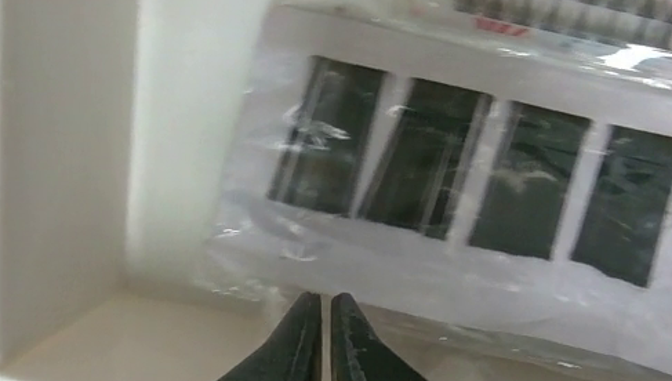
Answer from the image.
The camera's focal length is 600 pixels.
what is distance of point 312,31 to the camera
Measure in meters.
0.176
please estimate depth for point 559,340
Measure in meters.
0.165
What is the depth value of point 295,207 in meters?
0.170
Let me know the depth of point 253,94. Measure in meters.
0.174
Is it more than 0.3 metres from the camera to point 587,169? (yes/no)
no
If you measured straight from point 486,343 to point 559,340 with a ruler, what would you get in meters?
0.021
So how far away from us is point 486,343 in this picture in meters?
0.164
